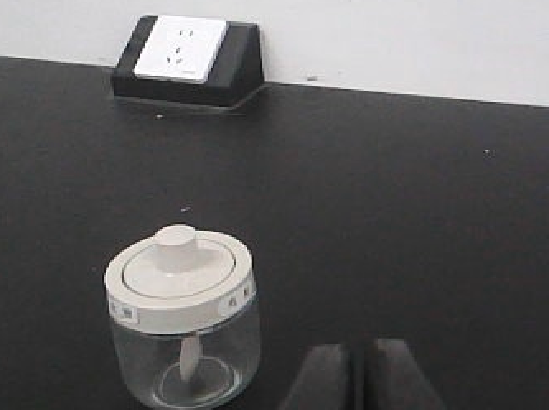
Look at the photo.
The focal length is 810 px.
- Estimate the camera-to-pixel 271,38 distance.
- 93.1cm
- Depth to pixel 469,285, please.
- 56.4cm
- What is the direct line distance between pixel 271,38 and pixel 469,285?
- 46.3cm
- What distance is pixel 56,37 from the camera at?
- 104.8cm
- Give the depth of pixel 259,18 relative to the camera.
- 92.4cm
